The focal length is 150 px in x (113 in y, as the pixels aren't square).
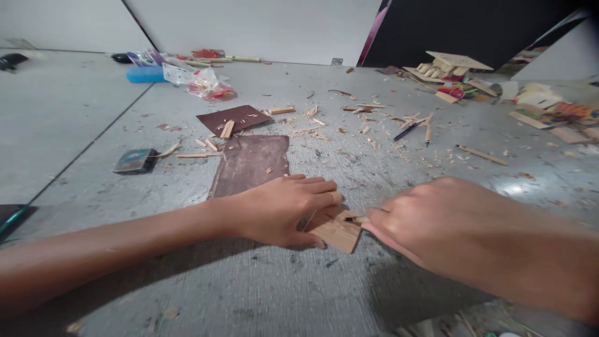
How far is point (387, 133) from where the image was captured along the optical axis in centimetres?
39.7

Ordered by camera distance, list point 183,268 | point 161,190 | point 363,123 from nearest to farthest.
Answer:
point 183,268
point 161,190
point 363,123

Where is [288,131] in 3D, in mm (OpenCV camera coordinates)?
(-43, -110, 360)

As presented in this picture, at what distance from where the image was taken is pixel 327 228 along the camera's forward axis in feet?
0.682

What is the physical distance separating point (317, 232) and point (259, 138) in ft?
0.866

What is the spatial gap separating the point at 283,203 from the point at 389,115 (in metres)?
0.484

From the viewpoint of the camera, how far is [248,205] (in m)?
0.156

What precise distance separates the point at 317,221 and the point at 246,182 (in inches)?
5.63

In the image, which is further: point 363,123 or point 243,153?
point 363,123

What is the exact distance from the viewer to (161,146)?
0.293 metres

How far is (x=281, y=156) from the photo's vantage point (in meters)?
0.303

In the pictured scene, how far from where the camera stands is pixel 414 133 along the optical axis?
0.407 m

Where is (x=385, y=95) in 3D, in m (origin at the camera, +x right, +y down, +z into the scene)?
(0.280, -0.337, 0.542)

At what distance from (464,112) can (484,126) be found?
0.313ft

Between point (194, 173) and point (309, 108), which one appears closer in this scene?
point (194, 173)

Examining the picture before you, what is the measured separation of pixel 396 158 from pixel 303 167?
0.213 meters

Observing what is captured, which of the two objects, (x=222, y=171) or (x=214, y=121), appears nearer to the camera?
(x=222, y=171)

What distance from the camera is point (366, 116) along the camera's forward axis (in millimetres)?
441

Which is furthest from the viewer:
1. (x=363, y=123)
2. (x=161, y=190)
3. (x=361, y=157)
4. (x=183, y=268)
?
(x=363, y=123)

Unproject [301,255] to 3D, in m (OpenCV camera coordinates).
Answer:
(-0.007, 0.154, 0.198)

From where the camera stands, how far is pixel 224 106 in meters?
0.403

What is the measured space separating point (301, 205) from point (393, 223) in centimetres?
8.7

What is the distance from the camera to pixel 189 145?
11.90 inches
